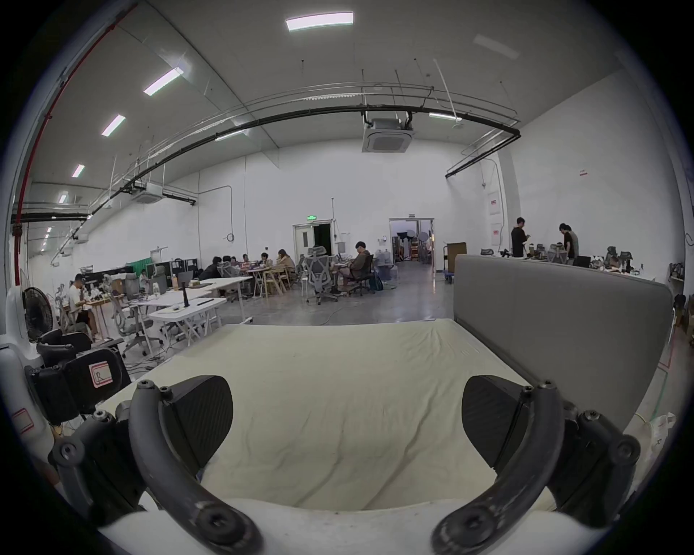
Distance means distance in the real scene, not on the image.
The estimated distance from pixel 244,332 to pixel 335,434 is 123 cm.
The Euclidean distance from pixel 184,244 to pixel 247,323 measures 769 cm.
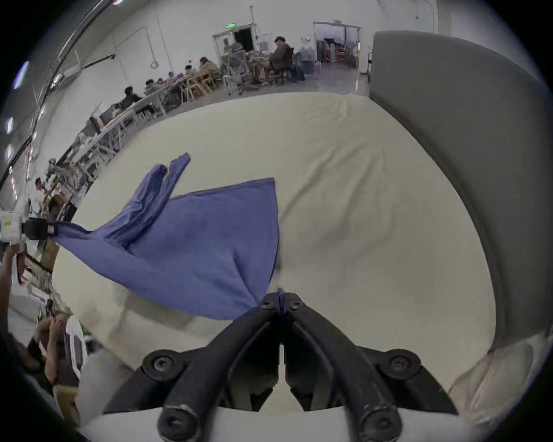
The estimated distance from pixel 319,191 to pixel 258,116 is 59 cm.
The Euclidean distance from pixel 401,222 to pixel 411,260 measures 9 cm.
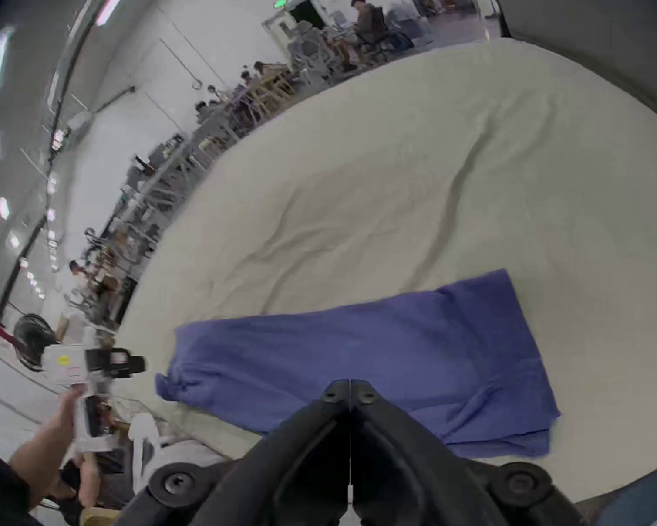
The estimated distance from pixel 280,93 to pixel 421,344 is 547 cm.
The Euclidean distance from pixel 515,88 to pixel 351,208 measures 51 cm.
